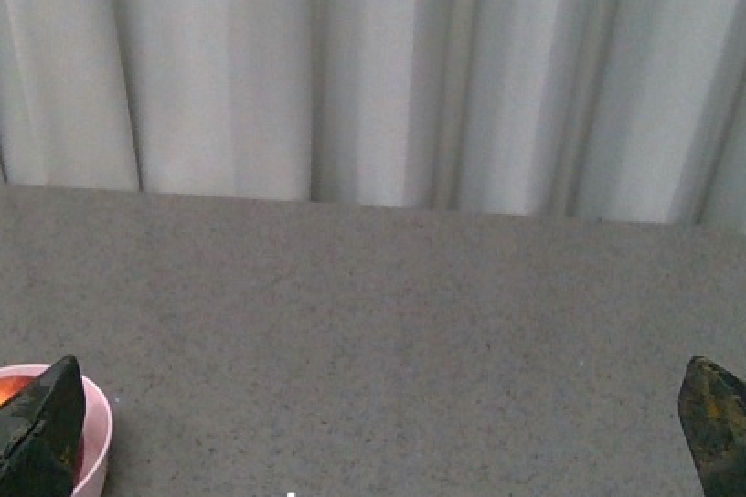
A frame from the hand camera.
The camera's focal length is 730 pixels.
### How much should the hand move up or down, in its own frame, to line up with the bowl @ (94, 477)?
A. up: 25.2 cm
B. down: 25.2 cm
B.

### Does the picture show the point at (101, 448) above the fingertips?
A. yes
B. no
B.

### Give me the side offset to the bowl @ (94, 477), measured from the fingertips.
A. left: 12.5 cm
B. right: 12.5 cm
A.

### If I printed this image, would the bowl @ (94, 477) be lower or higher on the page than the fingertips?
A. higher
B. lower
B.

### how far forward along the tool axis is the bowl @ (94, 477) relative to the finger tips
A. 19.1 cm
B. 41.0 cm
A.

